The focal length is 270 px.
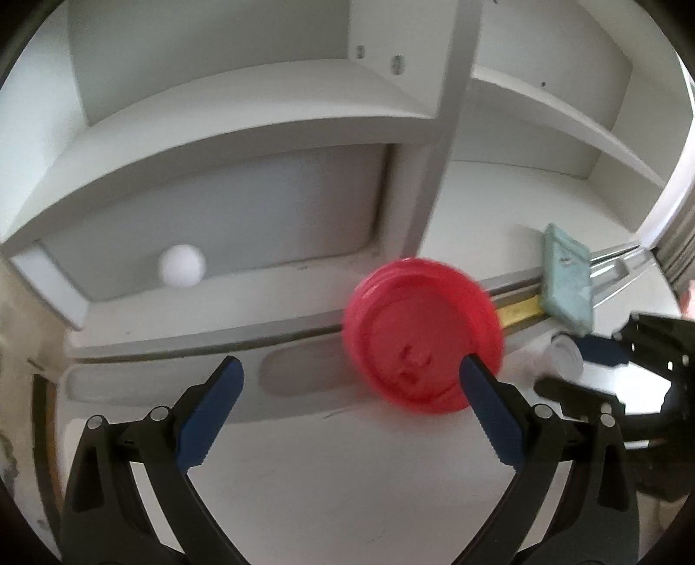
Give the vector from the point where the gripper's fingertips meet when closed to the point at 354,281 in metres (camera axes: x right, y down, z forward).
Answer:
(0.004, -0.036, 0.034)

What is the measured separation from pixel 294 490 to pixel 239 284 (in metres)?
0.122

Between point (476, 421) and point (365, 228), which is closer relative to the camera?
point (476, 421)

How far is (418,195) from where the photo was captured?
11.8 centimetres

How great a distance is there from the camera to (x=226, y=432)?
0.357ft

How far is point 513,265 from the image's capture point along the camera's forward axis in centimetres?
18.3

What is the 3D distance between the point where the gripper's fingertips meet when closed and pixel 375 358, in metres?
0.014

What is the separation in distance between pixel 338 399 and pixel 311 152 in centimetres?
11.5

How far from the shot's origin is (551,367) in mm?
112

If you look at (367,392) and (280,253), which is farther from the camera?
(280,253)

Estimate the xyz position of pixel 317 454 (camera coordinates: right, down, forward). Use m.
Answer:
(-0.014, 0.081, 0.107)

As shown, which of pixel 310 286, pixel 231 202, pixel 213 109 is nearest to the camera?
pixel 213 109

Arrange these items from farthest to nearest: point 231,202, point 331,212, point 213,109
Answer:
point 331,212, point 231,202, point 213,109

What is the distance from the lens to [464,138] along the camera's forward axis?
24.6 centimetres

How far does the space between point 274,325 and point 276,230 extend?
5.2 cm

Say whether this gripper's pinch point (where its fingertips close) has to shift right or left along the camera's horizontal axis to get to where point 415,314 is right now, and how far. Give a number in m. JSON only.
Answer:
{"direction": "right", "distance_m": 0.038}

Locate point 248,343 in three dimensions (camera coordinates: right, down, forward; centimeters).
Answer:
(-5.5, 3.3, 13.8)

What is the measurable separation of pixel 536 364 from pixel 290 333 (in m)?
0.153

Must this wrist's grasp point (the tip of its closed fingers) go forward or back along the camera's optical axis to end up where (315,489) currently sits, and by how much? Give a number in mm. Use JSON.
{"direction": "back", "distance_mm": 34}

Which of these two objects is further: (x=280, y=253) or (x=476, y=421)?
(x=280, y=253)

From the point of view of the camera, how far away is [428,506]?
92 millimetres

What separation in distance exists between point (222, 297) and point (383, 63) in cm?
16.7

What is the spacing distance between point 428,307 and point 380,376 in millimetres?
49

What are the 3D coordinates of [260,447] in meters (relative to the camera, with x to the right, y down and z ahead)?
(-0.042, 0.079, 0.107)

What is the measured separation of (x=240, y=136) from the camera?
0.076 metres

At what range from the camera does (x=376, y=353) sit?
13.3 cm

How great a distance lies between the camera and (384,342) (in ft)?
0.448
